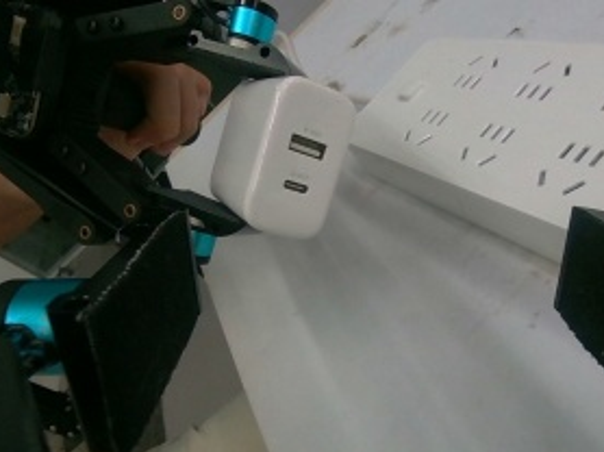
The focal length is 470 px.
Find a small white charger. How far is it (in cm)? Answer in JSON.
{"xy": [285, 140], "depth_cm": 14.0}
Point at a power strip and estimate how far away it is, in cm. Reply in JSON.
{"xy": [518, 129], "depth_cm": 19.9}
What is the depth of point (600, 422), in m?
0.148
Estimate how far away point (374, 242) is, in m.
0.256
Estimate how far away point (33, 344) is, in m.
0.073
